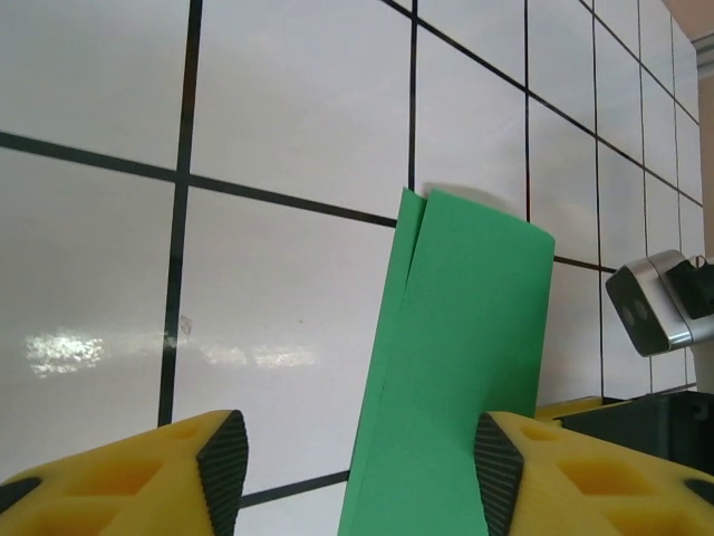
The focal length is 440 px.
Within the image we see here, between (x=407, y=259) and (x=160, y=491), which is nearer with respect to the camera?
(x=160, y=491)

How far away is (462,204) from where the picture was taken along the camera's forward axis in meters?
0.22

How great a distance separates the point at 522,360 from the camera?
0.787 feet

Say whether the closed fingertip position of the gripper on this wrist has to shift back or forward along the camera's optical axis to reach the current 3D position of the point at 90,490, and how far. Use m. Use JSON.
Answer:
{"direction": "back", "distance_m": 0.026}

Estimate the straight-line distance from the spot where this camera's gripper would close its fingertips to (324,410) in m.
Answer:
0.07

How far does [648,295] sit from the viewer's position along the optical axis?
7.70 inches

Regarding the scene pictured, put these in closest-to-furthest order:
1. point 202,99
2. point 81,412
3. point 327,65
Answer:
point 81,412, point 202,99, point 327,65

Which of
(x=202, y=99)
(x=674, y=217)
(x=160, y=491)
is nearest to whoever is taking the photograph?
(x=160, y=491)

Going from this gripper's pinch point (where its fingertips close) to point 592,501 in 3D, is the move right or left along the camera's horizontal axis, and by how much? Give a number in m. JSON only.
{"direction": "right", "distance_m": 0.030}

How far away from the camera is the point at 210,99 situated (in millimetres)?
141

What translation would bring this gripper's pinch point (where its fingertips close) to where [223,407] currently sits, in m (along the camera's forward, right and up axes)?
(0.044, -0.043, -0.009)

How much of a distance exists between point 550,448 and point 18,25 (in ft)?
0.50

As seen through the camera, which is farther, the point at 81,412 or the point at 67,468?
the point at 81,412

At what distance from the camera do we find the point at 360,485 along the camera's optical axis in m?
0.17

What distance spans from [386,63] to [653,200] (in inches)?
13.33

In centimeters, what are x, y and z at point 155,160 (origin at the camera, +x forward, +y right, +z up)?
(12.9, -5.9, 3.3)

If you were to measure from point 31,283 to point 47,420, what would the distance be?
0.113 ft

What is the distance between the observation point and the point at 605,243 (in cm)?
32.9

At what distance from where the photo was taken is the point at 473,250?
0.718 ft

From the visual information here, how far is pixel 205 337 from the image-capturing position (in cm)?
13.6

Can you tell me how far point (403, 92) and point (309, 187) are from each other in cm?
7.2

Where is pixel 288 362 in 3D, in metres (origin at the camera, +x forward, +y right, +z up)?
(0.153, -0.023, -0.032)

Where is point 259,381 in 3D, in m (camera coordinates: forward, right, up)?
(0.146, -0.032, -0.037)

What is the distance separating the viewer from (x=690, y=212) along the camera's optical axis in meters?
0.48

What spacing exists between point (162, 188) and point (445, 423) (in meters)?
0.15

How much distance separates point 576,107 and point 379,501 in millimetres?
289
